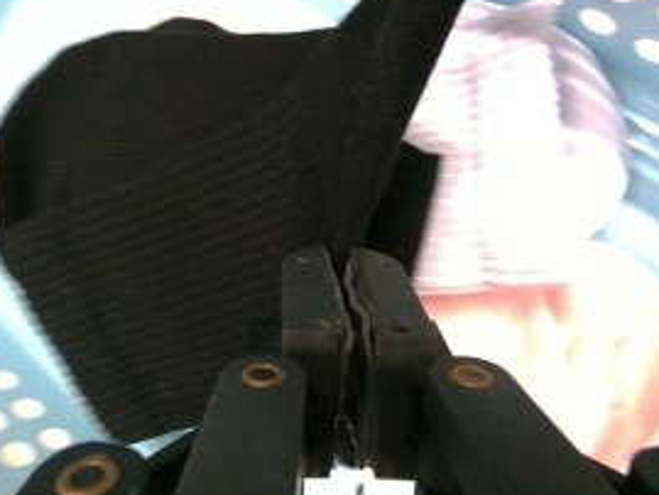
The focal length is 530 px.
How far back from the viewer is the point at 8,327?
8.49 inches

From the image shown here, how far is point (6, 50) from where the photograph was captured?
23.2cm

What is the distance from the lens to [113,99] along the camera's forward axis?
200mm

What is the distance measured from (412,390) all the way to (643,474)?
2.8cm

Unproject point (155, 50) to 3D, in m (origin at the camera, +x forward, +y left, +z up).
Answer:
(0.202, 0.067, 0.076)

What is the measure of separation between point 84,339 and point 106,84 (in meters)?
0.098

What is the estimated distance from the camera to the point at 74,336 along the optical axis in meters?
0.184

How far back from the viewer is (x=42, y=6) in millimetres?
230

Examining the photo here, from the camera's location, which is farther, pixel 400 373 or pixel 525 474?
pixel 400 373

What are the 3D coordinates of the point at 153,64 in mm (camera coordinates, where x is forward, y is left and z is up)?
(200, 68, 70)

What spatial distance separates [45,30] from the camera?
0.746 ft

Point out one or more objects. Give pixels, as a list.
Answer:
- black knit cloth (177, 243)
- pale pink ribbed cloth (518, 162)

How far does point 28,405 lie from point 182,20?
162 millimetres

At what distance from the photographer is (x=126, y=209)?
0.584 feet

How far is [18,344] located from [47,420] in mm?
39

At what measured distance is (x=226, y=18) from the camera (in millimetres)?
205

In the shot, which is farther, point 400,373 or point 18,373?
point 18,373
